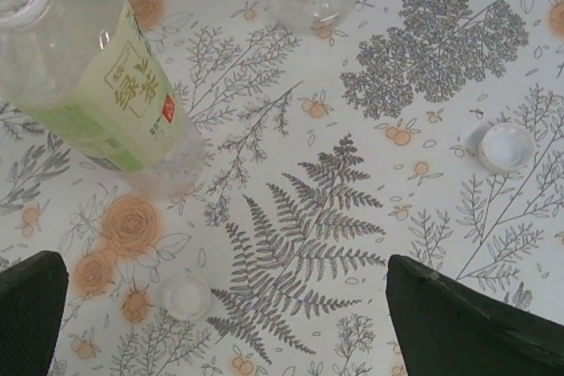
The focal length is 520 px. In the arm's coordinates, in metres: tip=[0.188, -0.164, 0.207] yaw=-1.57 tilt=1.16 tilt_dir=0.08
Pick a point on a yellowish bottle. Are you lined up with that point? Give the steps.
Yellowish bottle: at (66, 38)
Spot straight below the gripper: (277, 313)
Error right in the image ≈ -0.063 m
Error up in the image ≈ 0.090 m
Image right, in the arm's axes = (cos(yaw), sin(yaw)) = (cos(-1.57), sin(-1.57)) = (0.001, -1.000)
Image up, in the arm's axes = (-sin(yaw), cos(yaw)) = (1.000, 0.001)
Move = error right * image right + error up * image up = -0.063 * (0.001, -1.000) + 0.090 * (1.000, 0.001) = (0.090, 0.063) m
Target = tip + move = (0.188, -0.164) + (0.090, 0.063) = (0.278, -0.101) m
Length of the move = sqrt(0.090^2 + 0.063^2) = 0.110 m
Lined up (within 0.02 m)? 0.110 >= 0.02, so no
